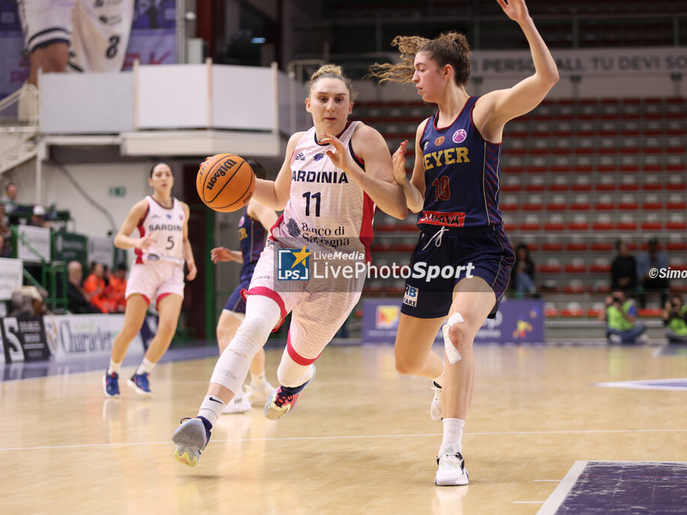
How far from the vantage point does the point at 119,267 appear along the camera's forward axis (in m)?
16.5

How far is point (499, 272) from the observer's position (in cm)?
419

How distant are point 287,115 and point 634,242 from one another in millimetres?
8888

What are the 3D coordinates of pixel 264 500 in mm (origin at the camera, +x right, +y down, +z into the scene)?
(-333, 1019, 3525)

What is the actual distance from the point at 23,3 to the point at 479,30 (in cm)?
1169

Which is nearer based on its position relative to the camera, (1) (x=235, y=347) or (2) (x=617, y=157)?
(1) (x=235, y=347)

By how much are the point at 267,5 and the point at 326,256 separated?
1995 cm

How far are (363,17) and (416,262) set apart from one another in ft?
74.0

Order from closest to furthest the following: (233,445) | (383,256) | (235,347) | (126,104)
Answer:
1. (235,347)
2. (233,445)
3. (126,104)
4. (383,256)

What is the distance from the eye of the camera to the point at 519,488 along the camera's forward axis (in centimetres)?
372

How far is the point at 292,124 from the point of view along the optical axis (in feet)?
62.4

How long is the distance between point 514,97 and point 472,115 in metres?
0.24

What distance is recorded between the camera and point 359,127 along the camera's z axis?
4.50m

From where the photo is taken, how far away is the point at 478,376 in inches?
394

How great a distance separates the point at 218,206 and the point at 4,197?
653 inches

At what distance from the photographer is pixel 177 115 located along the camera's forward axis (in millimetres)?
17611

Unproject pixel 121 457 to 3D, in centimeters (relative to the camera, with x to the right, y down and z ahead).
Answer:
(-122, 110, 462)

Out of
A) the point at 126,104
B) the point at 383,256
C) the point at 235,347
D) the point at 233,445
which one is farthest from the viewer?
the point at 383,256

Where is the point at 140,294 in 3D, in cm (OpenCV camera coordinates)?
(-185, 33, 767)

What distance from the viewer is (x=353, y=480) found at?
396cm

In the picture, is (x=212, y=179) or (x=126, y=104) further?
(x=126, y=104)

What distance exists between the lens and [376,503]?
11.4 ft

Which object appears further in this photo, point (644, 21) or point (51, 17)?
point (644, 21)
